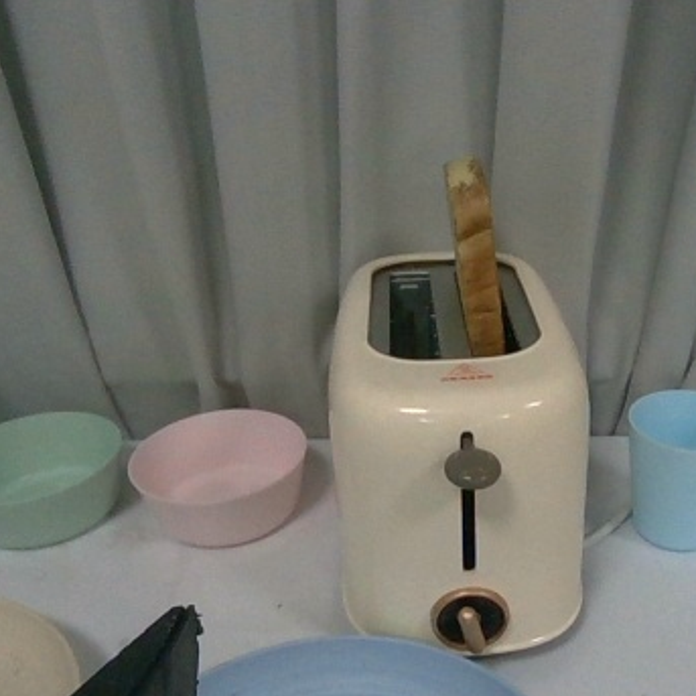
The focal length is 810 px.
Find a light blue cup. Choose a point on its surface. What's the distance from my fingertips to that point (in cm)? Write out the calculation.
Where the fingertips would meet: pixel (494, 611), depth ~ 10.0 cm
Light blue cup: pixel (694, 492), depth ~ 48.1 cm
Ahead = object depth - fingertip depth = 48.1 - 10.0 = 38.1 cm
Right of the fingertips ~ 14.9 cm
Down from the fingertips ~ 1.5 cm
Total distance = sqrt(ahead**2 + right**2 + down**2) = sqrt(38.1**2 + 14.9**2 + 1.5**2) = 40.9 cm
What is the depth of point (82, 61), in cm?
48.2
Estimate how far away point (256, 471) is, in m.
0.584
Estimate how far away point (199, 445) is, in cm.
57.8
